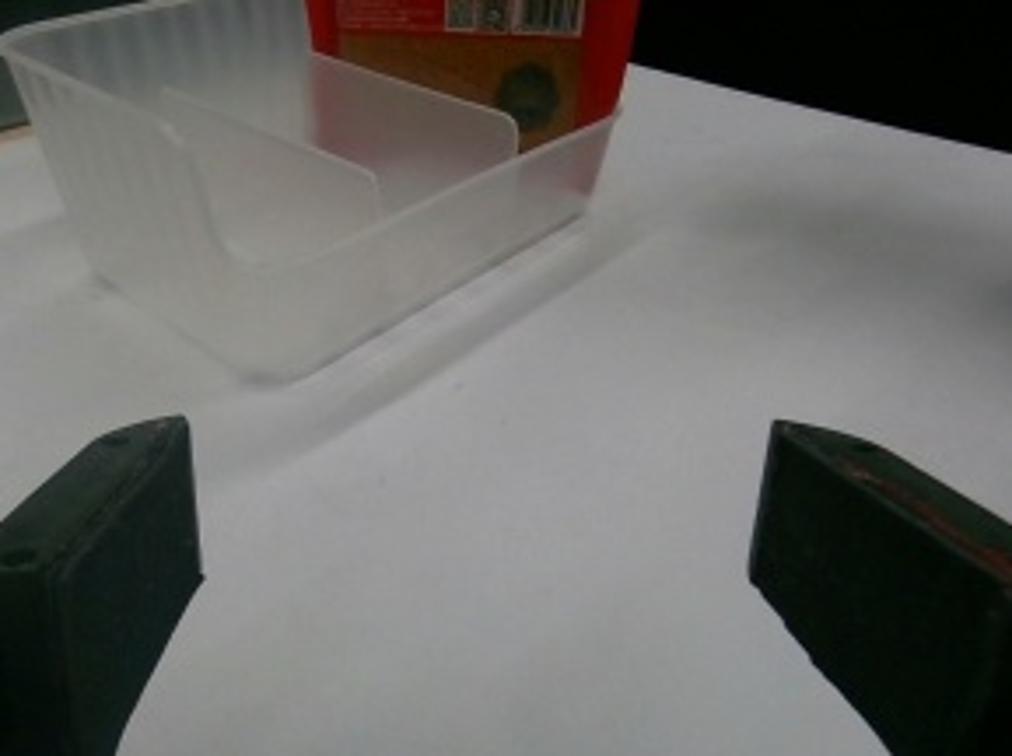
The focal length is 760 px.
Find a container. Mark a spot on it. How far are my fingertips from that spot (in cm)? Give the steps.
Where the fingertips would meet: at (472, 463), depth ≈ 11.2 cm
Container: at (295, 194), depth ≈ 28.0 cm
Ahead = object depth − fingertip depth = 28.0 − 11.2 = 16.8 cm
Right of the fingertips ≈ -4.9 cm
Down from the fingertips ≈ -9.0 cm
Straight-line distance = √(ahead² + right² + down²) = √(16.8² + (-4.9)² + (-9.0)²) = 19.7 cm
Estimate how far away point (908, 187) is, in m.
0.418
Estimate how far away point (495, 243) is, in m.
0.317
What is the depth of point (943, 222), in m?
0.386
